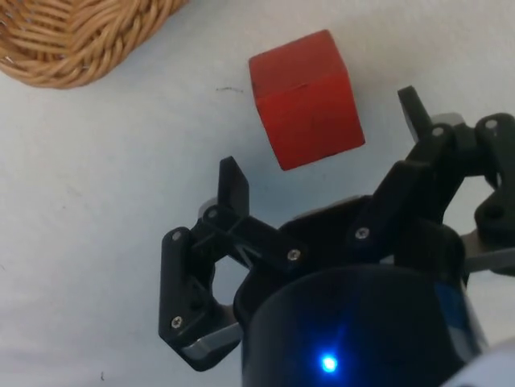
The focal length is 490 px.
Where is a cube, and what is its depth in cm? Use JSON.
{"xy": [306, 98], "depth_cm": 24.6}
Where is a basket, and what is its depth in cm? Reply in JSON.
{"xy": [73, 41], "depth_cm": 21.4}
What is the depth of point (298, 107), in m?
0.248
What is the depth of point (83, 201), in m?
0.344
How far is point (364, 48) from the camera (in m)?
0.286
